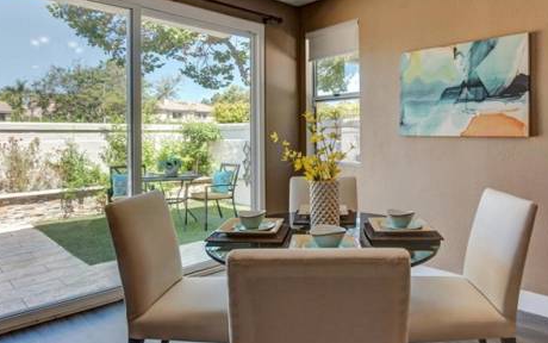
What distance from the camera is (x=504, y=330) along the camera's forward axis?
1.56m

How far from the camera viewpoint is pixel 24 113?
283 centimetres

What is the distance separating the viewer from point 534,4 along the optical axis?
226 centimetres

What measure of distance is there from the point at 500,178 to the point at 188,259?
8.81ft

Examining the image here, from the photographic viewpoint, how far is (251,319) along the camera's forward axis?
1.07m

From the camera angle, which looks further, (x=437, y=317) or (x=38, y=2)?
(x=38, y=2)

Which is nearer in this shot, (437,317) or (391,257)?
(391,257)

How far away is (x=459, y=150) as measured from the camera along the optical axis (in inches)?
110

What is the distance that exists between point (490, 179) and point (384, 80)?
1.26 m

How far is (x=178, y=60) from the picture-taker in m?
3.41

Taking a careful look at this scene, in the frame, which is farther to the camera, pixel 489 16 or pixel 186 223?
pixel 186 223

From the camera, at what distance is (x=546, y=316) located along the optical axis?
94.7 inches

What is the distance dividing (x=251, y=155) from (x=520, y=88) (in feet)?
8.23

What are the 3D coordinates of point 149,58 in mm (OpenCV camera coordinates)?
(-982, -935, 3238)

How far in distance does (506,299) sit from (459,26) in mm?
2074

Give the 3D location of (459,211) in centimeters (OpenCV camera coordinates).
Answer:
(147, 31, 284)

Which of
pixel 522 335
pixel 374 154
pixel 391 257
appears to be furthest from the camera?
pixel 374 154

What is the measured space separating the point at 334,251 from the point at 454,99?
89.7 inches

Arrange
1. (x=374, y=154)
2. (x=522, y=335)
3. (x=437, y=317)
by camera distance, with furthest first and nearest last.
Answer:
(x=374, y=154) > (x=522, y=335) > (x=437, y=317)

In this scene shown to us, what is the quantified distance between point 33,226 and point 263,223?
179 cm

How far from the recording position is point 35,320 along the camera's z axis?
9.46 ft

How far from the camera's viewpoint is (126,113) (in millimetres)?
3169

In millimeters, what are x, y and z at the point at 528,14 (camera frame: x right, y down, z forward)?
(1759, -1080, 2291)
